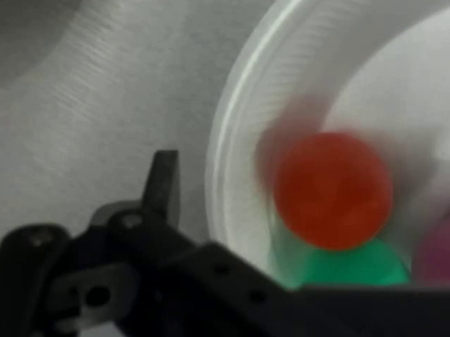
the red ball, width
Round it.
4 cm.

